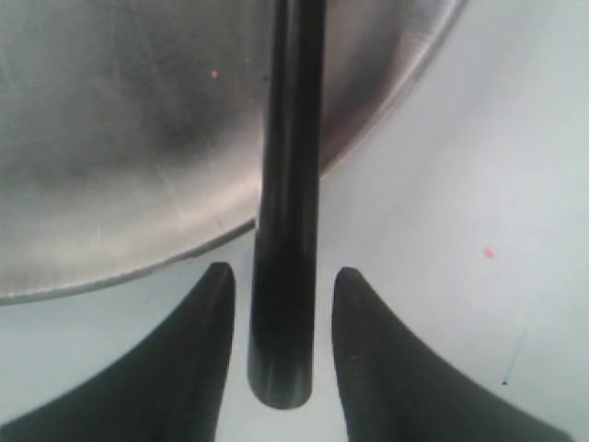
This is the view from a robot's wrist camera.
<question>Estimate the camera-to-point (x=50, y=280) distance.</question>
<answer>12.6 cm.</answer>
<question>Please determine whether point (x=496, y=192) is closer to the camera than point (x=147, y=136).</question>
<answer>Nope.</answer>
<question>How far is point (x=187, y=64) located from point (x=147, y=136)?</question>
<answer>2.2 cm.</answer>
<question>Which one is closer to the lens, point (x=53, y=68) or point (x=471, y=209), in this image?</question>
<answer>Point (x=53, y=68).</answer>
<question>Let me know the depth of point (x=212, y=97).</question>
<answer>12.4 cm.</answer>
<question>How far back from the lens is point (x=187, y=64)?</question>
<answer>12.0 cm.</answer>
